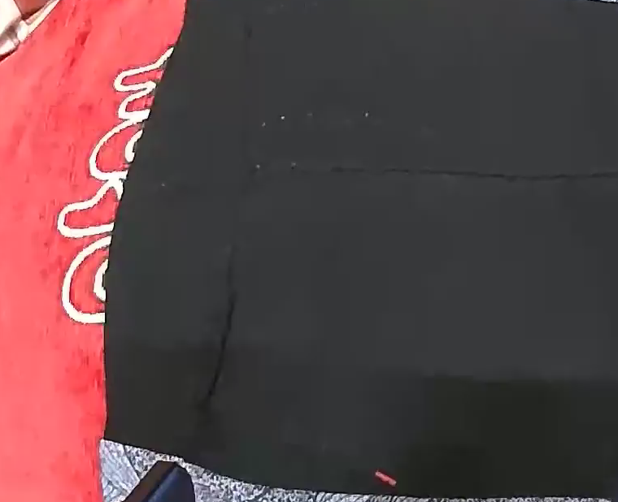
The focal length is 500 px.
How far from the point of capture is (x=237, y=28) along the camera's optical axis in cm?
26.5

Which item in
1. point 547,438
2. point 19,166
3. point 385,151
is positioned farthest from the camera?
point 19,166

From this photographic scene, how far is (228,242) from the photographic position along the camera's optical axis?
0.22 meters

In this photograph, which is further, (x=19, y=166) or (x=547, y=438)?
(x=19, y=166)

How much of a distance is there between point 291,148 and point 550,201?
0.392 feet

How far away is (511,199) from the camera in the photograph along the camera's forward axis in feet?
0.66

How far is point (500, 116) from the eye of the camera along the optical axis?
220 mm

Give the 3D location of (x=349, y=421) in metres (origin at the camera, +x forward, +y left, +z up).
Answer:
(0.188, -0.015, -0.066)

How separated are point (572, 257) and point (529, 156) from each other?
0.05m

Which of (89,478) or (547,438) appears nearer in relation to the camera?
(547,438)

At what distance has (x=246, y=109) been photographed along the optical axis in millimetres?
245

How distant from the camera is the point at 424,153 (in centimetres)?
22.0

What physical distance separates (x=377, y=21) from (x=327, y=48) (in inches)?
1.26

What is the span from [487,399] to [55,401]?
22.8 centimetres

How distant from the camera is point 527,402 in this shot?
0.17m

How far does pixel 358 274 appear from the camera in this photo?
205 millimetres

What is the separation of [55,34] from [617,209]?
410mm

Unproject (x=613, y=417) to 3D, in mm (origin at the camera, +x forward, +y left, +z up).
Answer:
(162, -118, -63)

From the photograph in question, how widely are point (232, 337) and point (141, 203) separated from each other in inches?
3.51

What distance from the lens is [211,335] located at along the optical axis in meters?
0.21

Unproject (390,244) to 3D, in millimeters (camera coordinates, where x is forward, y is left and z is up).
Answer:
(206, -34, 3)

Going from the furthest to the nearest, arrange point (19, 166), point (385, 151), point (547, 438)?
point (19, 166) > point (385, 151) > point (547, 438)
